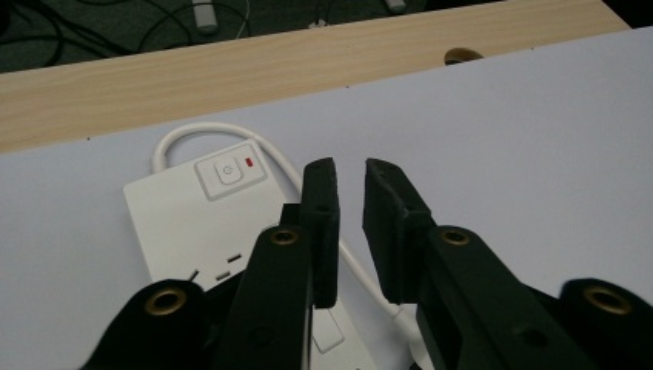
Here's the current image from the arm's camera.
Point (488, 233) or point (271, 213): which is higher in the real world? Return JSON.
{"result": "point (271, 213)"}
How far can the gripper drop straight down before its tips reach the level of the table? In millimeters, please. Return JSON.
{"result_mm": 113}
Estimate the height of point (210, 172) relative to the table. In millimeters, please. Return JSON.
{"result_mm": 25}
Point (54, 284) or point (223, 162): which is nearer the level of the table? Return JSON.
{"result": "point (54, 284)"}
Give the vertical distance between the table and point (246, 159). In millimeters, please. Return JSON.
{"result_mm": 25}
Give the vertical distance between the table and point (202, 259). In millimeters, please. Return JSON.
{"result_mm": 23}
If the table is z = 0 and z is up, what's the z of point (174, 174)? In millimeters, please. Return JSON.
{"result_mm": 23}
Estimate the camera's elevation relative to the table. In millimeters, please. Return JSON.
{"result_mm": 211}
